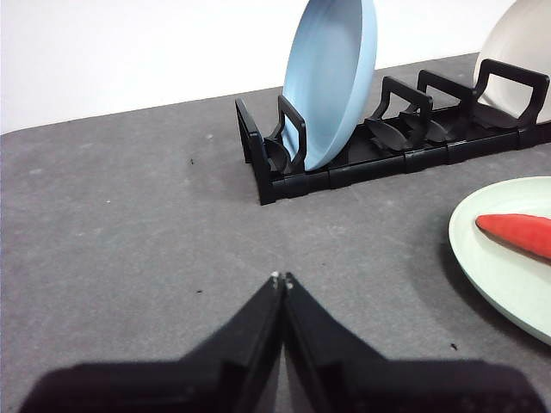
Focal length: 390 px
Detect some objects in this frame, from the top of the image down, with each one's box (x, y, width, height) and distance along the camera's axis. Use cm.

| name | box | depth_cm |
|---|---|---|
| light blue plate | [282, 0, 95, 170] | 42.7 |
| cream plate | [474, 0, 77, 123] | 50.2 |
| black dish rack | [236, 59, 315, 146] | 48.4 |
| cream plate | [449, 176, 102, 169] | 27.7 |
| red toy chili pepper | [476, 213, 75, 46] | 29.0 |

